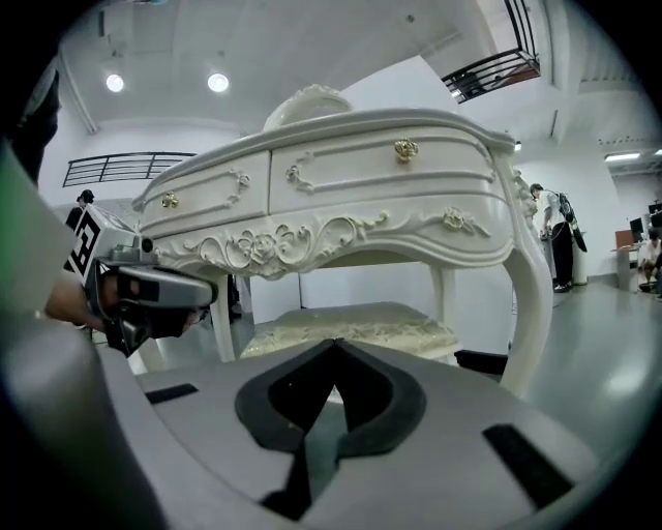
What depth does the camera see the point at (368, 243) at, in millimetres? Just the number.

186

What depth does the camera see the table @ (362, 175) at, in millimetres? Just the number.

192

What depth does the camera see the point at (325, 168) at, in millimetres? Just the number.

203

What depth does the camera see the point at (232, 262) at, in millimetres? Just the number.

206

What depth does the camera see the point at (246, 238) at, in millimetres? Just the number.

204

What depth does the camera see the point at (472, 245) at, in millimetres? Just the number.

152

